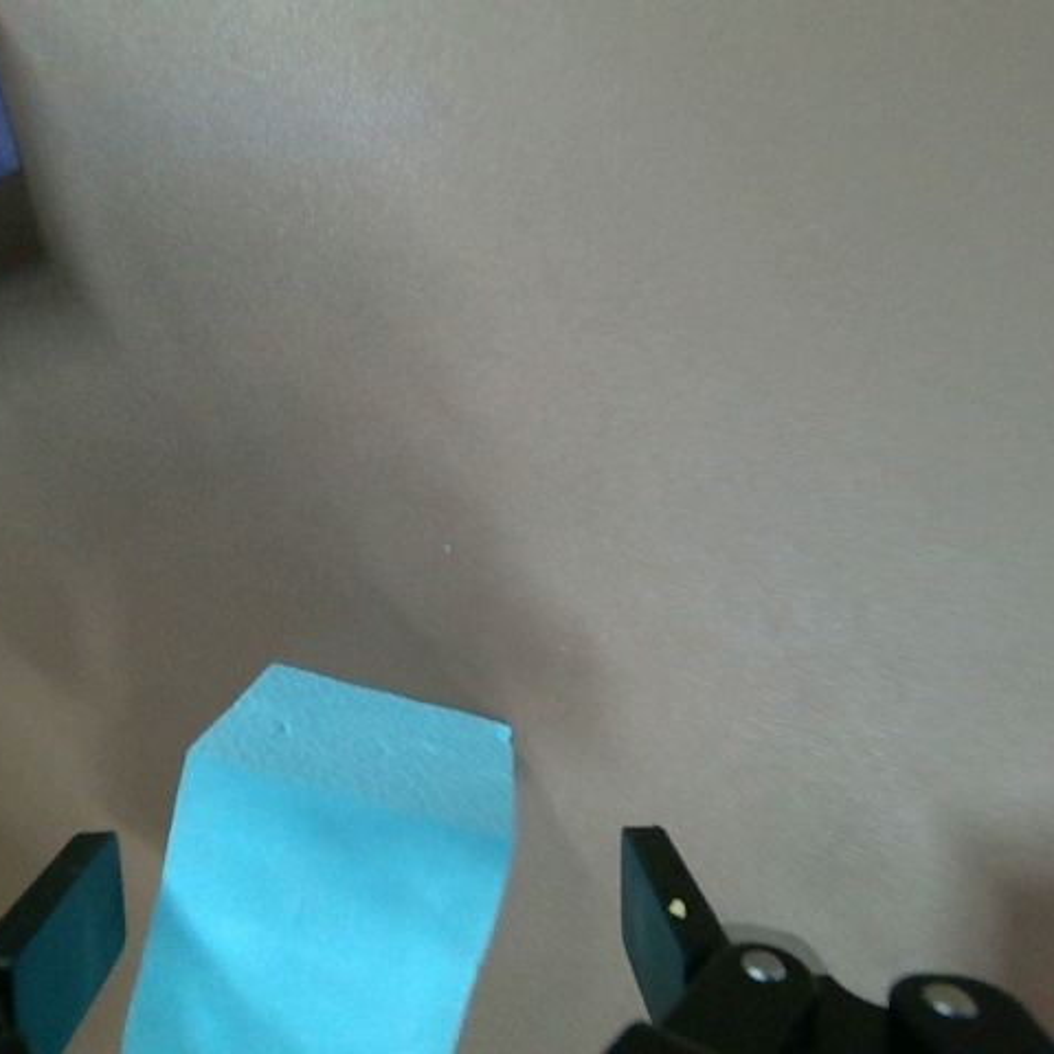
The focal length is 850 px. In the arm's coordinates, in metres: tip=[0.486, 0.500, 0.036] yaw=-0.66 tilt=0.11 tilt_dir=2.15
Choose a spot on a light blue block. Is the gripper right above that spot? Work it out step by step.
Light blue block: pixel (339, 857)
Spot straight below the gripper: (372, 839)
Error right in the picture ≈ -0.002 m
Error up in the picture ≈ 0.007 m (as if seen from straight overhead; perspective puts the point's pixel below the landing spot)
Picture right, in the arm's axes = (cos(yaw), sin(yaw)) = (cos(-0.66), sin(-0.66)) = (0.790, -0.613)
Picture up, in the arm's axes = (-sin(yaw), cos(yaw)) = (0.613, 0.790)
Move = error right × picture right + error up × picture up = -0.002 × (0.790, -0.613) + 0.007 × (0.613, 0.790) = (0.003, 0.007) m
Target = tip + move = (0.486, 0.500) + (0.003, 0.007) = (0.489, 0.507) m
Length of the move = √(0.003² + 0.007²) = 0.008 m
Lined up (within 0.02 m)? 0.008 < 0.02, so yes
